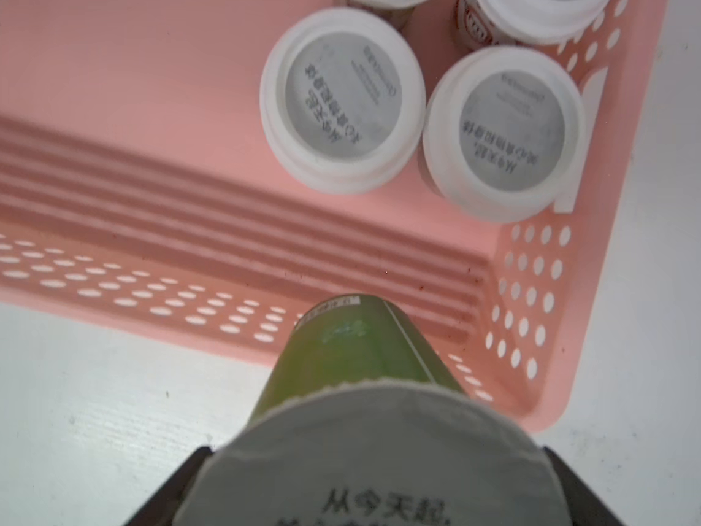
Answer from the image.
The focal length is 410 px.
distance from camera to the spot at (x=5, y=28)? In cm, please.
22.6 centimeters.
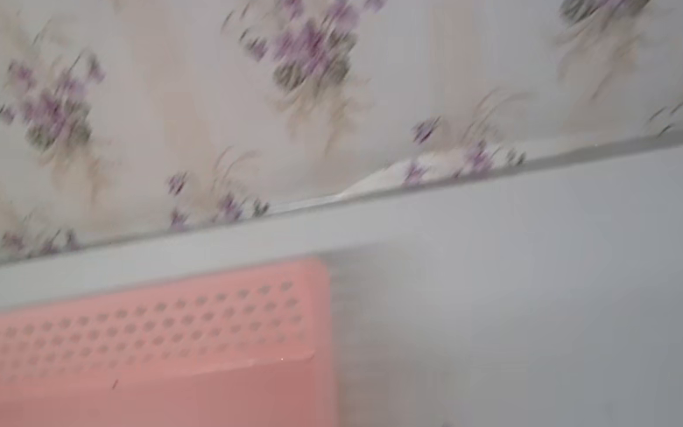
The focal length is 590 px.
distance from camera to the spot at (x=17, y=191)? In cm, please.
55.6 centimeters.
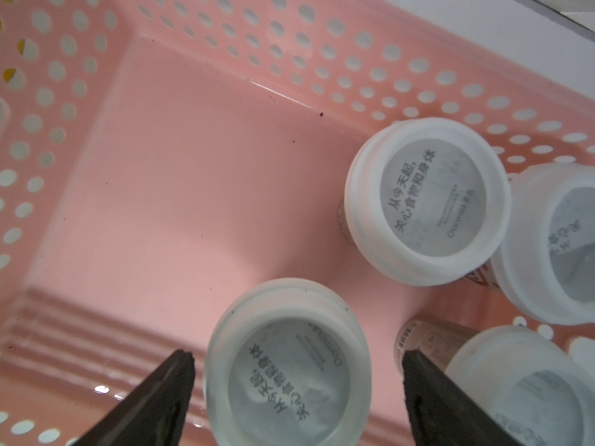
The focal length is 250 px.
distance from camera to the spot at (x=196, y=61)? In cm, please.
17.8 centimeters.
